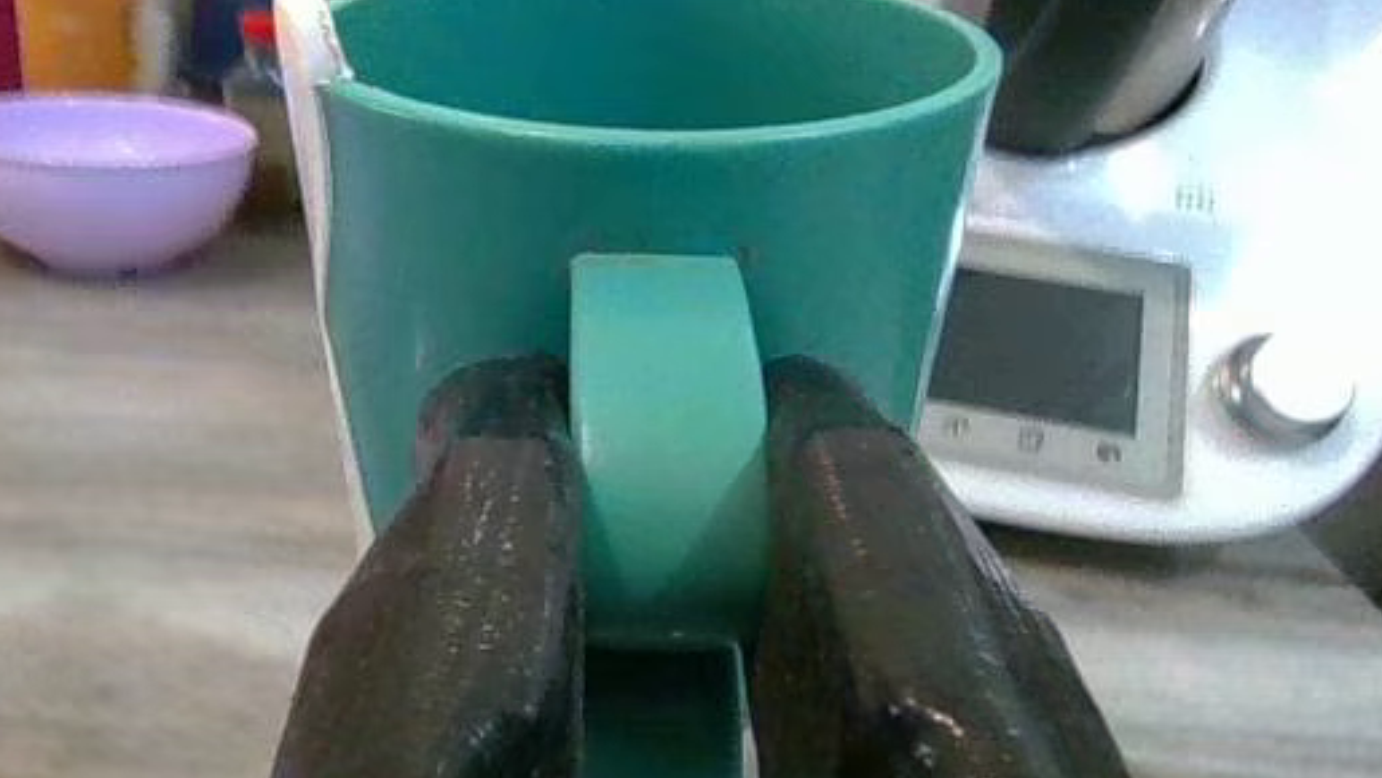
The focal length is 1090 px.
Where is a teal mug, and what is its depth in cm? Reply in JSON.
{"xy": [669, 175], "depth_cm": 9.0}
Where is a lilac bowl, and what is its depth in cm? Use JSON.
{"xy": [108, 183], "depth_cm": 46.9}
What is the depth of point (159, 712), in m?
0.249
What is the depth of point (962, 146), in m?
0.108
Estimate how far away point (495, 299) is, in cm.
10.0
